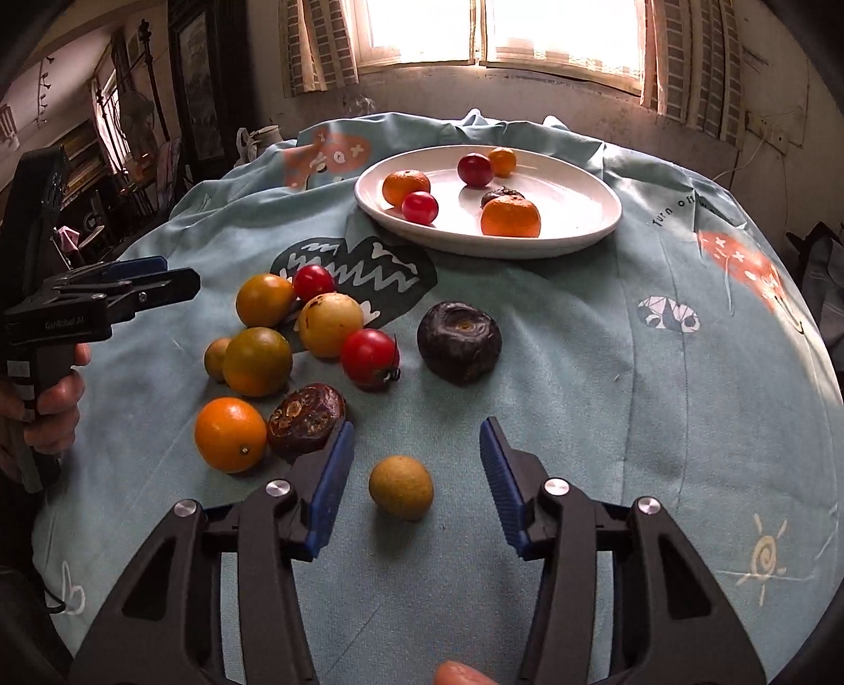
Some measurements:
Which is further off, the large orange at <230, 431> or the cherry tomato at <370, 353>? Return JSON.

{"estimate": "cherry tomato"}

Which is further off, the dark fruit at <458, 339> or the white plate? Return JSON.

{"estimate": "white plate"}

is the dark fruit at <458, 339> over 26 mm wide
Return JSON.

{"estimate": true}

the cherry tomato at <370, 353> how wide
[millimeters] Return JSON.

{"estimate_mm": 31}

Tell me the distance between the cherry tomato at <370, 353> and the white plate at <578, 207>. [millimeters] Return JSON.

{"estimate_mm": 265}

